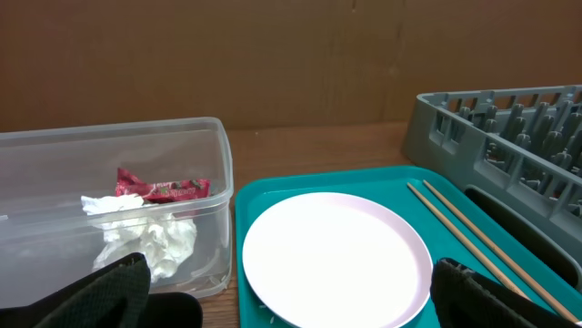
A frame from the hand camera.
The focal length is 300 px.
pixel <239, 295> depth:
26cm
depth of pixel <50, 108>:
54cm
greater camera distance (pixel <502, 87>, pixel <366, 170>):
pixel <502, 87>
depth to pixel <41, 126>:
56cm
